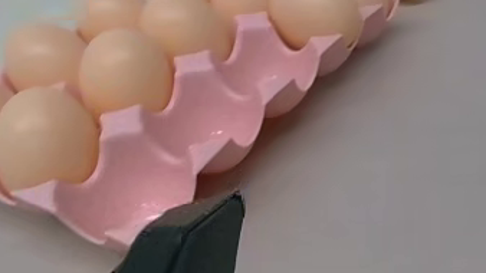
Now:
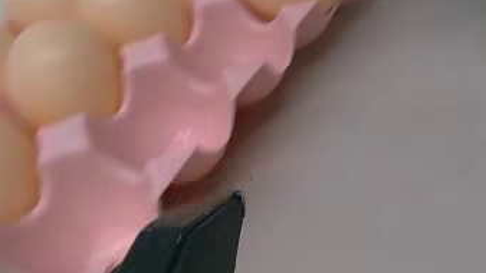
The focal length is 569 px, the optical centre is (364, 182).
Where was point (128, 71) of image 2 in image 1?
[177, 76]
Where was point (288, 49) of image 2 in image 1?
[313, 72]
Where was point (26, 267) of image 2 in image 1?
[80, 222]
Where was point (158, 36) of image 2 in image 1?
[205, 52]
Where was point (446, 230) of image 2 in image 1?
[430, 228]
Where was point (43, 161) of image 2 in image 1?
[102, 140]
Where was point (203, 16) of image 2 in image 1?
[243, 39]
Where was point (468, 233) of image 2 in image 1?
[448, 232]
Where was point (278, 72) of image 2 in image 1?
[302, 89]
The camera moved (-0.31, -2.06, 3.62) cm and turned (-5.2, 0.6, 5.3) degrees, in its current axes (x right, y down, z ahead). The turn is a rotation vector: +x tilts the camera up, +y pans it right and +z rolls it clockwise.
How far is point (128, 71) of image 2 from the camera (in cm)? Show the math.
In image 1: (177, 76)
Lens distortion: small
Corrected for the turn = (177, 76) rotated by (5.2, -0.6, -5.3) degrees = (155, 40)
Disparity in y = 40 − 71 = -31 px
Pixels from centre = 40 − 182 = -142 px
Depth = (focal length × move down − pixels from centre × move ahead) ÷ disparity = (569 × (-2.06) − (-142) × 3.62) ÷ (-31) = (-1172.14 − (-514.04)) ÷ (-31) = -658.1 ÷ (-31) = 21.2 cm
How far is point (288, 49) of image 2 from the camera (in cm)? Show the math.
In image 1: (313, 72)
Lens distortion: small
Corrected for the turn = (313, 72) rotated by (5.2, -0.6, -5.3) degrees = (293, 23)
Disparity in y = 23 − 49 = -26 px
Pixels from centre = 23 − 182 = -159 px
Depth = (focal length × move down − pixels from centre × move ahead) ÷ disparity = (569 × (-2.06) − (-159) × 3.62) ÷ (-26) = (-1172.14 − (-575.58)) ÷ (-26) = -596.56 ÷ (-26) = 22.9 cm
